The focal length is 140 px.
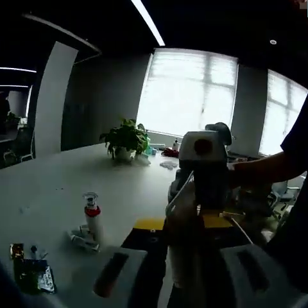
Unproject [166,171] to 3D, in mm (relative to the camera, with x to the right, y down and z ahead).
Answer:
(88, 133, 1016)

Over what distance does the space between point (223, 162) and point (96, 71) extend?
3747 millimetres

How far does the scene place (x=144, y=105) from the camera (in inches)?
101.50

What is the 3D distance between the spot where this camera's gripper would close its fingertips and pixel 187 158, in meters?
0.10

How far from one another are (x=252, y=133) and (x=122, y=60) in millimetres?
3134

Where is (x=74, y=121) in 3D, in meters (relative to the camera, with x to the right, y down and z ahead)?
(-2.188, -0.846, 3.120)

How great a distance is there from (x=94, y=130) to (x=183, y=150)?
125.04 inches

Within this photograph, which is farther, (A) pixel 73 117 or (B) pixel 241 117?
(A) pixel 73 117

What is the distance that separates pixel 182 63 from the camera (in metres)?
2.19

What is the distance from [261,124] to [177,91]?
1703 mm

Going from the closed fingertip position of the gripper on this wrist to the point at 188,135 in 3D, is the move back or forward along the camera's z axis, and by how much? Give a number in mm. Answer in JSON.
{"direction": "forward", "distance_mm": 74}

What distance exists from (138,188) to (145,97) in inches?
89.05

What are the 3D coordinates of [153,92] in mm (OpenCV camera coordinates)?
(-39, -1200, 2477)

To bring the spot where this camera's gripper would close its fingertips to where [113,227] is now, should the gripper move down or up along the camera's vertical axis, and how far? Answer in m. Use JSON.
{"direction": "down", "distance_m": 0.200}

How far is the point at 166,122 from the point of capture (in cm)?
248.4

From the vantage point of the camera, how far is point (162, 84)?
2396mm

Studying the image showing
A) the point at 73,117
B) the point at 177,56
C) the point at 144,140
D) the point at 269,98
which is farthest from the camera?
the point at 73,117

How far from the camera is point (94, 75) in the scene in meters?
2.81

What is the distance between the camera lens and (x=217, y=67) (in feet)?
6.49

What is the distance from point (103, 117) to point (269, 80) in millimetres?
3596

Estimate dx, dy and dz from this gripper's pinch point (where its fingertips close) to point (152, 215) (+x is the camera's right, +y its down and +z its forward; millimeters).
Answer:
(-34, 196, 380)

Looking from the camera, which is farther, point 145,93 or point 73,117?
point 73,117

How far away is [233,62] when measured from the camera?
1831mm

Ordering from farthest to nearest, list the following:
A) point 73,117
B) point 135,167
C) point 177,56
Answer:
point 73,117 > point 177,56 > point 135,167

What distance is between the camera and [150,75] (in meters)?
2.45

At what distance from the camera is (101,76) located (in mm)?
2754

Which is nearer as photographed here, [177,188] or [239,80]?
[177,188]
